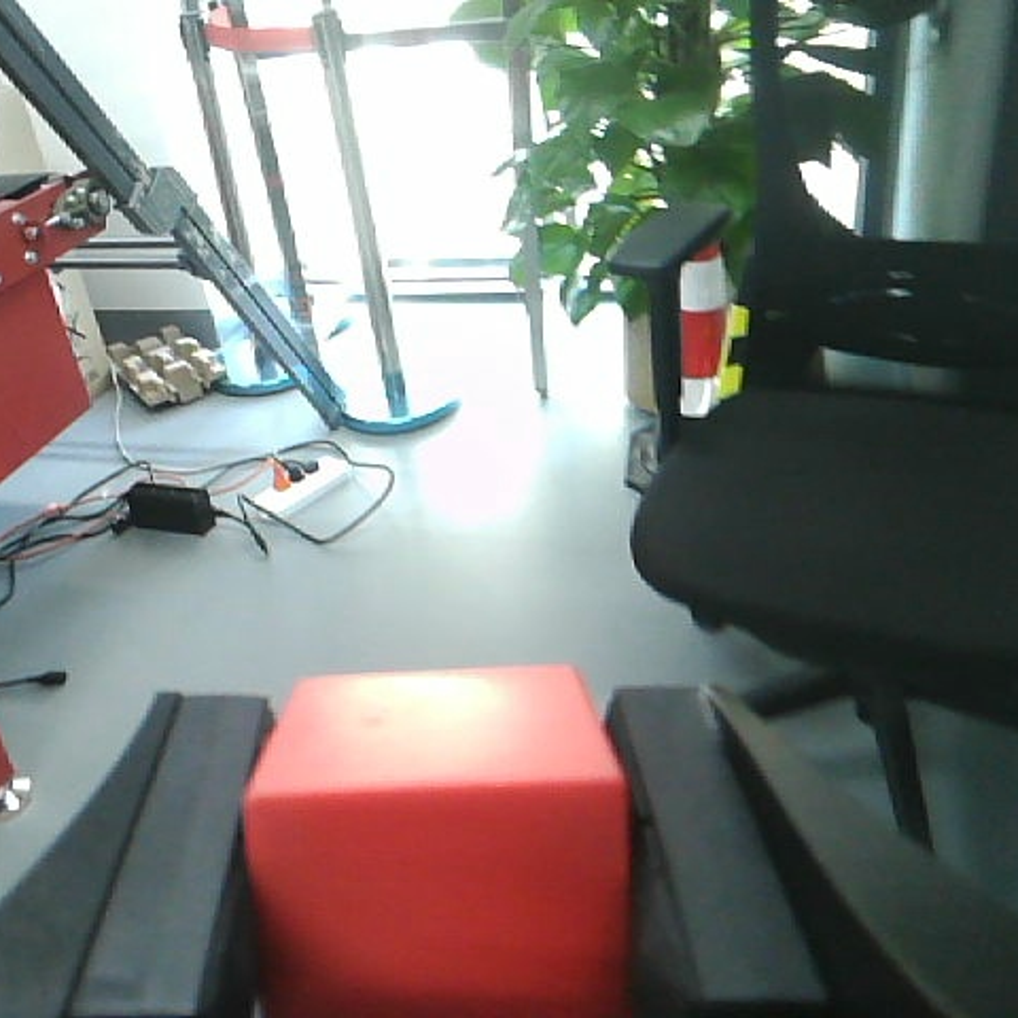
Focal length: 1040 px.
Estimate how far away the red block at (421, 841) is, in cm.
8.5
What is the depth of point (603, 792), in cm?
8.5
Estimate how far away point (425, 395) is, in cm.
238.1
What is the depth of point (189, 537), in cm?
200.4
